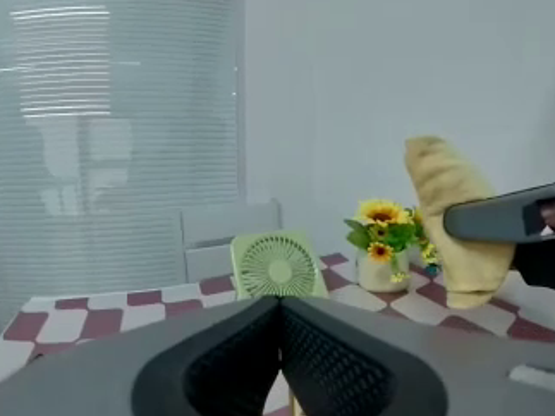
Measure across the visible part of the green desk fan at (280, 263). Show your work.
True span ≈ 12.7 cm
Endpoints: (232, 263), (317, 263)
Apparent span = 317 - 232 = 85 px
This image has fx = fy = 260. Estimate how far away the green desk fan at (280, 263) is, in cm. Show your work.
Distance from the camera = focal length · true span / apparent span = 260 · 12.7 / 85 = 38.8 cm
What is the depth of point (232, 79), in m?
0.87
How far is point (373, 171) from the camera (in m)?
0.67
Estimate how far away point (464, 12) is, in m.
0.39
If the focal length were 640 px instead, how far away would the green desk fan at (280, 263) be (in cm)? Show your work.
Distance from the camera = focal length · true span / apparent span = 640 · 12.7 / 85 = 95.6 cm
